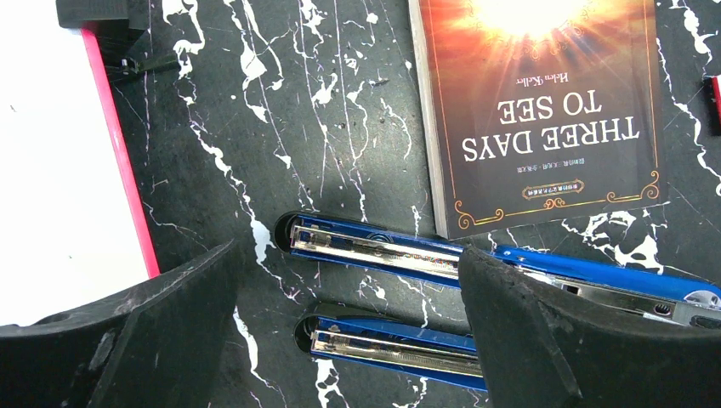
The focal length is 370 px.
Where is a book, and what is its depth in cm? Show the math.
Position in the image: (539, 68)
Opposite edges: (423, 120), (659, 102)
Size in the image = sqrt((659 - 423)**2 + (120 - 102)**2) = 237 px
Physical size ~ 14.4 cm
Depth = focal length * physical size / size in the image = 370 * 14.4 / 237 = 22.5 cm
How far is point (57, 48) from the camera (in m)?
0.174
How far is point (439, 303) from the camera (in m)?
0.239
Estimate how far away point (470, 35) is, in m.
0.211
